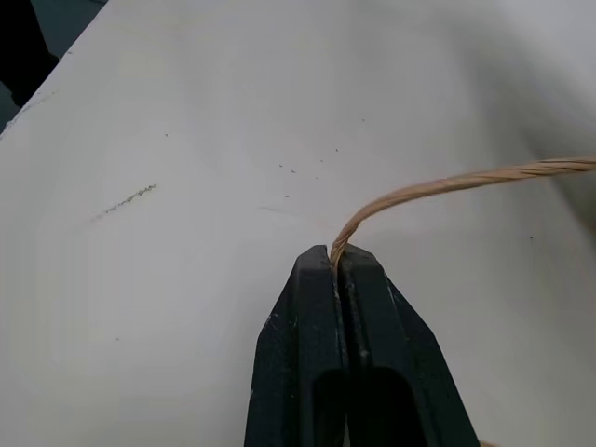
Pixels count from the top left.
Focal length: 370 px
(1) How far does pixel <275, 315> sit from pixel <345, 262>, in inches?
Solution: 0.8
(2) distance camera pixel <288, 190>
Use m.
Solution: 0.120
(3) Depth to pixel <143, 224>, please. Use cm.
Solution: 11.0
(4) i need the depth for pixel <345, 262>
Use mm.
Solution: 81
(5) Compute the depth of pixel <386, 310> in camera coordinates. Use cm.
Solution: 6.7
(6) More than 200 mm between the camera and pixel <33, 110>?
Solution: No
